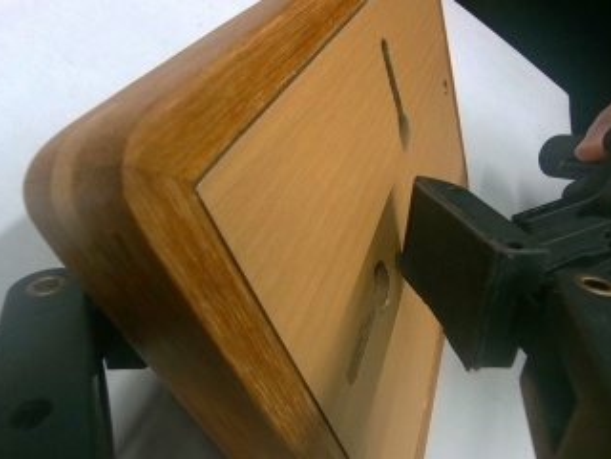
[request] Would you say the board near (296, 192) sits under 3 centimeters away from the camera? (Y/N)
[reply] N
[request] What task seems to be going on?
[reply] Gripping or handling a wooden plaque-like object
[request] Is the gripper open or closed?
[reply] Open, around the wooden object
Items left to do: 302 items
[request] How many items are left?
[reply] There are 302 items left to do.
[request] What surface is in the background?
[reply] A plain white surface
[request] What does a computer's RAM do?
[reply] RAM temporarily holds the data and programs a computer is actively using.
